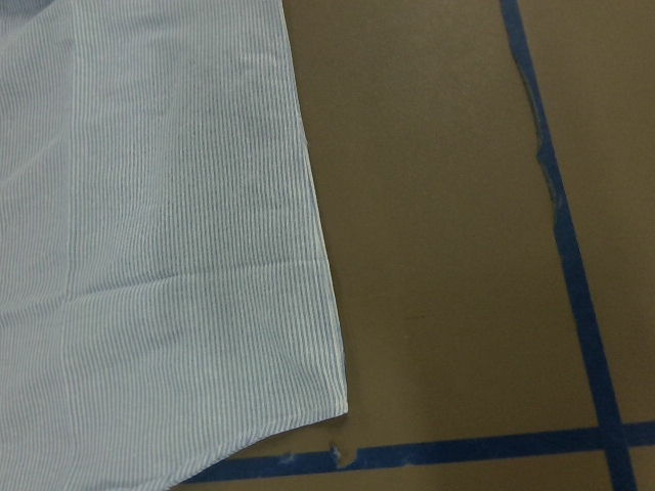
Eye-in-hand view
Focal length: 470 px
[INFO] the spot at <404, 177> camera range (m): 0.265
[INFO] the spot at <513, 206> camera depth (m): 0.250
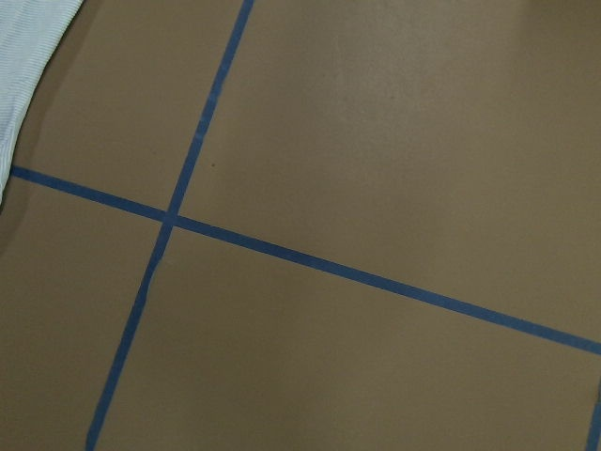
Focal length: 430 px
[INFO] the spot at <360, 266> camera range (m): 0.379
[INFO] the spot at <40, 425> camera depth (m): 0.361
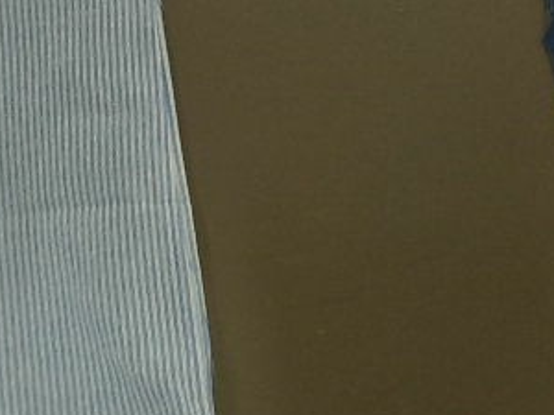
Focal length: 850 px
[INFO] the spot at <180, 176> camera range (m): 0.280
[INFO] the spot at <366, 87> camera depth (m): 0.284
